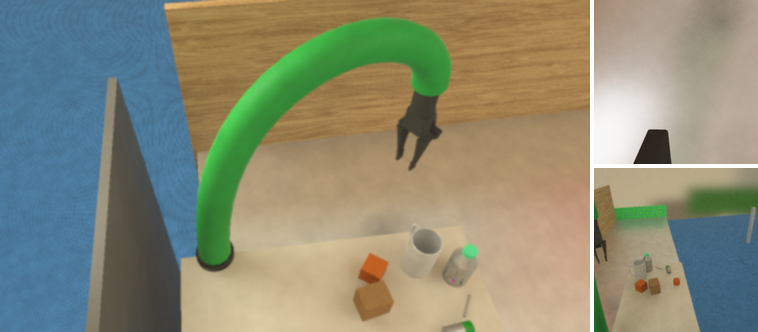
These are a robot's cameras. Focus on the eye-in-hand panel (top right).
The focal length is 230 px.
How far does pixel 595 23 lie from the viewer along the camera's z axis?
0.21 m

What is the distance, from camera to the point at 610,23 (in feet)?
0.69

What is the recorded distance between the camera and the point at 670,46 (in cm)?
20.9

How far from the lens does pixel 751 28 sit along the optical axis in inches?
7.43

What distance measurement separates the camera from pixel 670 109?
0.24m

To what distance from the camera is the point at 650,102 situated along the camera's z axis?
237 millimetres

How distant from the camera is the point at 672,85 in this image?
22.4 cm

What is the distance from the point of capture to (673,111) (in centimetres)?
23.7
